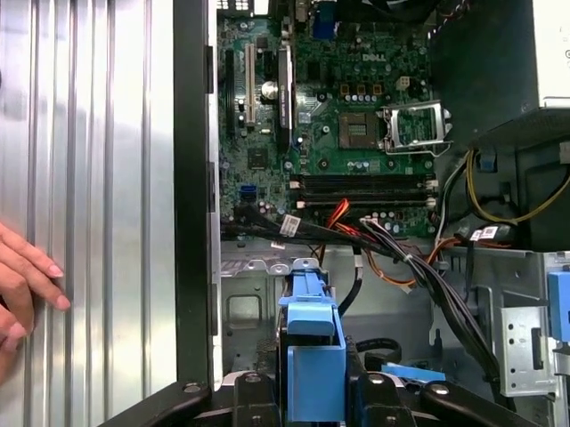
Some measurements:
- pixel (247,278) depth (from camera) (centimeters): 38.4
- measured depth of pixel (100,81) (centimeters): 38.6
- camera depth of pixel (226,357) (centimeters): 37.8
- camera range to the green motherboard near (338,116) (centimeters): 38.7
- point-to-point distance pixel (152,344)–the green motherboard near (338,116) (centimeters): 31.7
- straight-line distance pixel (226,357) to pixel (100,81) (centimeters): 33.2
- lens-to-pixel (265,202) distance (centimeters): 37.4
- range pixel (500,68) to pixel (265,202) (centimeters): 24.4
